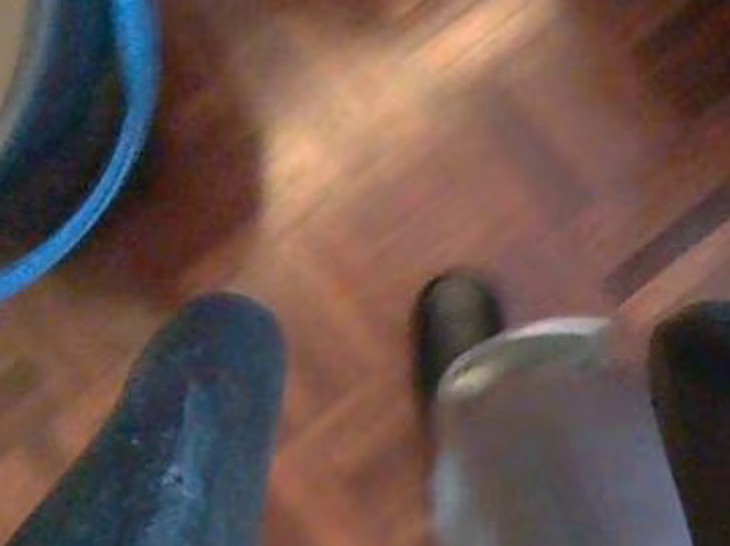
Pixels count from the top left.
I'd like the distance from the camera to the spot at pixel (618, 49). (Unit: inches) approximately 24.5 in
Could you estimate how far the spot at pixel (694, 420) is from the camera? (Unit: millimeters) approximately 90 mm
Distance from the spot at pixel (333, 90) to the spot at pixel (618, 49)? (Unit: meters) approximately 0.219 m
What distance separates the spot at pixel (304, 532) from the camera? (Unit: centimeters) approximately 63.3 cm
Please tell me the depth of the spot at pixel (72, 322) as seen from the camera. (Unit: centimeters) approximately 64.3 cm
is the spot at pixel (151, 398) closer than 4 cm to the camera nope
